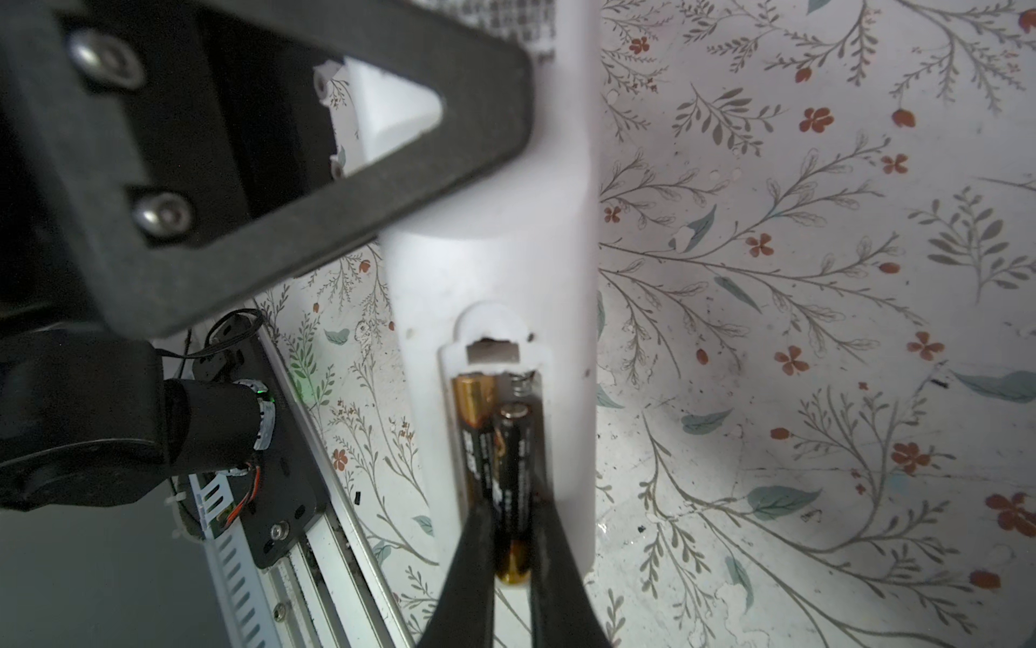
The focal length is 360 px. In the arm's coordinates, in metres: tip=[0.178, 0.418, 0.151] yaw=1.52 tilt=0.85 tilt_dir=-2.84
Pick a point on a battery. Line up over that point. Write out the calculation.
Battery: at (512, 435)
Spot straight below the gripper: (510, 521)
Offset right in the picture ~ 0.008 m
Offset up in the picture ~ 0.020 m
Picture right, in the arm's axes = (cos(yaw), sin(yaw)) = (cos(1.52), sin(1.52)) = (0.051, 0.999)
Picture up, in the arm's axes = (-sin(yaw), cos(yaw)) = (-0.999, 0.051)
Move = offset right * picture right + offset up * picture up = 0.008 * (0.051, 0.999) + 0.020 * (-0.999, 0.051) = (-0.020, 0.009) m
New position = tip + move = (0.178, 0.418) + (-0.020, 0.009) = (0.158, 0.427) m
Distance to move = sqrt((-0.020)**2 + 0.009**2) = 0.022 m
Lined up before moving (within 0.02 m)? 0.022 >= 0.02, so no
